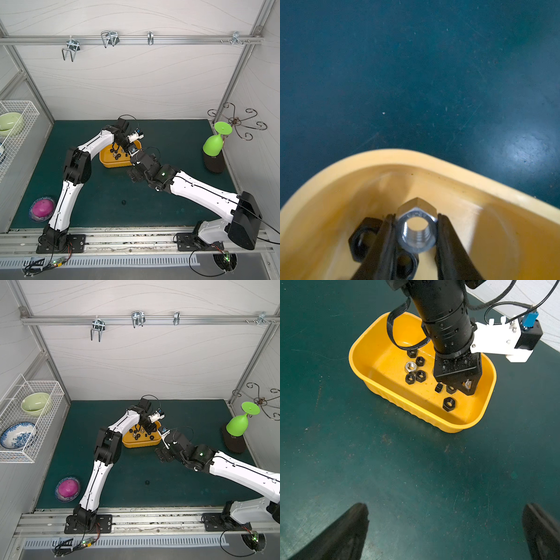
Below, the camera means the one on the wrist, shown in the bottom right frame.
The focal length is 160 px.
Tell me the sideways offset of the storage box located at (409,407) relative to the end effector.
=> left: 60 millimetres
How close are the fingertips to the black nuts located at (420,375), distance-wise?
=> 303 millimetres
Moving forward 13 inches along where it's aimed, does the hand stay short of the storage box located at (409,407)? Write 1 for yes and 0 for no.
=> 0
